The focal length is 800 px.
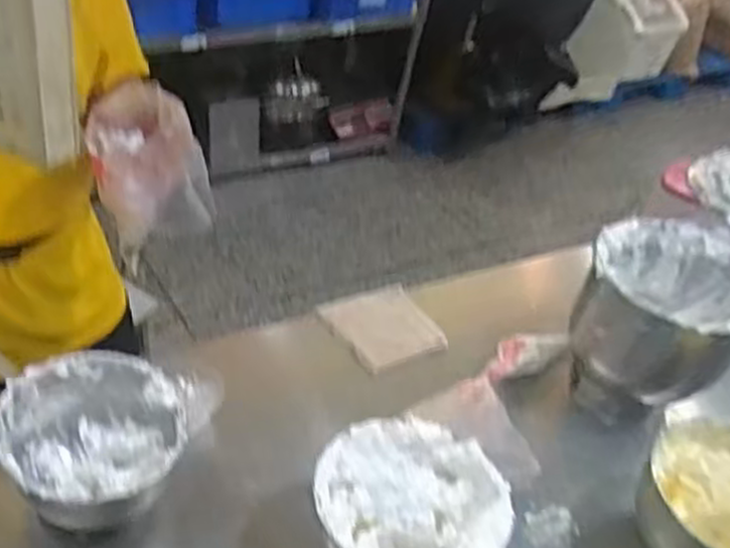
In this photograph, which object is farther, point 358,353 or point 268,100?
point 268,100

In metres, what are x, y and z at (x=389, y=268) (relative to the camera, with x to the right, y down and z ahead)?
(0.067, -0.012, 2.544)

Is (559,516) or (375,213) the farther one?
(375,213)

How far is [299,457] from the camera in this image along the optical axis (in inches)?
38.41

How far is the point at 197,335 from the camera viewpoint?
2.149 metres

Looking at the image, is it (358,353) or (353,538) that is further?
(358,353)

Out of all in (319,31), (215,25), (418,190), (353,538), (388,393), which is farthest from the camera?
(418,190)

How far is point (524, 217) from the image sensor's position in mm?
2804

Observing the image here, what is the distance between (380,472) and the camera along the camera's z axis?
0.847 metres

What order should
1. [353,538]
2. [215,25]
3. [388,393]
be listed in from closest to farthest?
[353,538]
[388,393]
[215,25]

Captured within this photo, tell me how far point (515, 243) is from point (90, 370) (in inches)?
81.63

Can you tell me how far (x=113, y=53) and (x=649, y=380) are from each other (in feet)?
2.665

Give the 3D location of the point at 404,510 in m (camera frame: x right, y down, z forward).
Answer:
(0.041, 0.249, 0.832)

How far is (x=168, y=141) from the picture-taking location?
2.812ft

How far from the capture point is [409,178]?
290.2 cm

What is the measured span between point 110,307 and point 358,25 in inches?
65.99

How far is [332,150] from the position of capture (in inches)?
110.86

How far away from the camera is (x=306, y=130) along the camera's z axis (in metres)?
2.731

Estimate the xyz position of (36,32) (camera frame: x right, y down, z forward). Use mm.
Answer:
(-171, -125, 412)

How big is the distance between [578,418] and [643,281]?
219mm

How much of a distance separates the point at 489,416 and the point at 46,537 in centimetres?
56.9

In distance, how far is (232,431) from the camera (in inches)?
40.80

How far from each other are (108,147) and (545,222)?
212.0 cm
